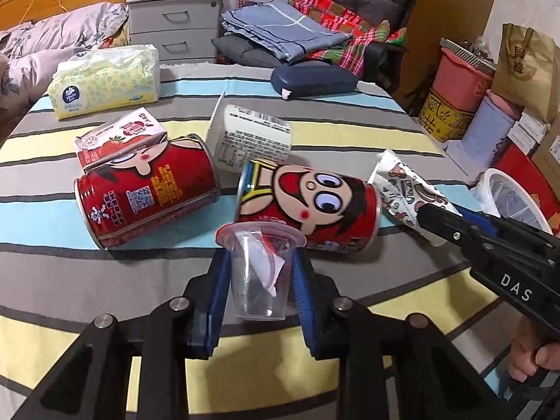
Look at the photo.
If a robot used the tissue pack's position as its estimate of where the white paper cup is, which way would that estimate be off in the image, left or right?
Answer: left
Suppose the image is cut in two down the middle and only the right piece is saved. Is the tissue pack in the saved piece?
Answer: no
